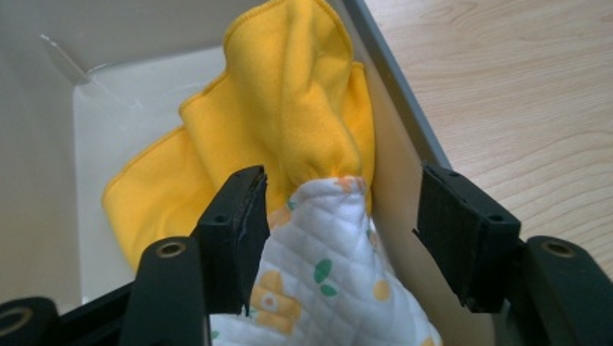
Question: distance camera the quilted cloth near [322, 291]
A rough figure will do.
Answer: 0.12 meters

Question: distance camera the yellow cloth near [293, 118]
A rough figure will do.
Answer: 0.12 meters

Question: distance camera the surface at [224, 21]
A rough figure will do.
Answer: 0.24 meters

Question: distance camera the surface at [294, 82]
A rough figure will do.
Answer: 0.12 meters

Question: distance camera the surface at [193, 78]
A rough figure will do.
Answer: 0.24 meters

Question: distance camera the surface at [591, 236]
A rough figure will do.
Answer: 0.21 meters

